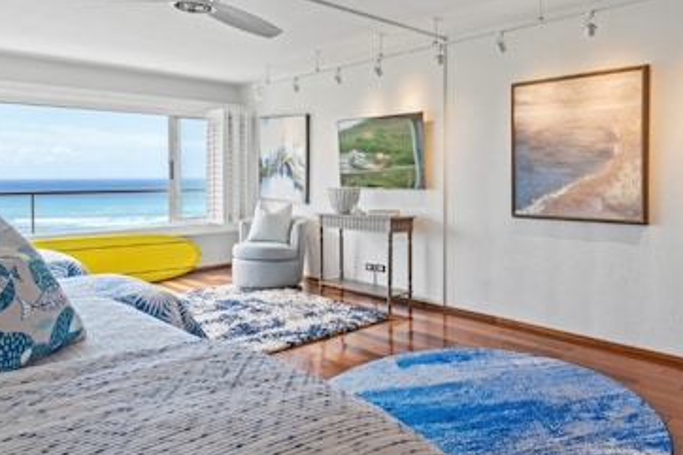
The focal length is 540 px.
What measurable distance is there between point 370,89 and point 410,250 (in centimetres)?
171

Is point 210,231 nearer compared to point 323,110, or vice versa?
point 323,110

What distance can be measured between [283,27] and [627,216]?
9.92ft

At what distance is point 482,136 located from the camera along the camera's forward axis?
4366 mm

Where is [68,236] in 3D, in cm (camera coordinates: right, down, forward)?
(-273, 4, 626)

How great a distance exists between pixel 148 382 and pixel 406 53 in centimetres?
413

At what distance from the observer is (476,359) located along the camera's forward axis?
3.51 m

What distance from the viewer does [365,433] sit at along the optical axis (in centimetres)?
119

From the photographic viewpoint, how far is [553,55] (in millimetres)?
3726

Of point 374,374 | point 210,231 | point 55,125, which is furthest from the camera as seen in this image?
point 55,125

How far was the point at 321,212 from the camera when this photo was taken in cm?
616

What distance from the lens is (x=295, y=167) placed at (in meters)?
6.55

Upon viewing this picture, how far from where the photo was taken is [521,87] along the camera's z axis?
3953mm

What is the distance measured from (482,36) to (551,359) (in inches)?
103

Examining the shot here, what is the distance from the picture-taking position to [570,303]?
3.83 meters

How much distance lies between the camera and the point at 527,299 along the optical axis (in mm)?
4144

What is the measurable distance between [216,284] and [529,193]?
384 centimetres

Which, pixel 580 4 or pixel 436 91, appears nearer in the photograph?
pixel 580 4

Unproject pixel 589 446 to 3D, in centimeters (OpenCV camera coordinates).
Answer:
(110, 96, 234)

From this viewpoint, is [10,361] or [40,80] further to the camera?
[40,80]

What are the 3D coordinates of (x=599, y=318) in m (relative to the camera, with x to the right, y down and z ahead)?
(1.84, 0.65, 3.65)

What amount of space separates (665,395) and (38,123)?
8.77m

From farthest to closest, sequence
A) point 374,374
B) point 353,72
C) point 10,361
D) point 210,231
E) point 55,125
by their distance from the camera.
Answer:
point 55,125 → point 210,231 → point 353,72 → point 374,374 → point 10,361
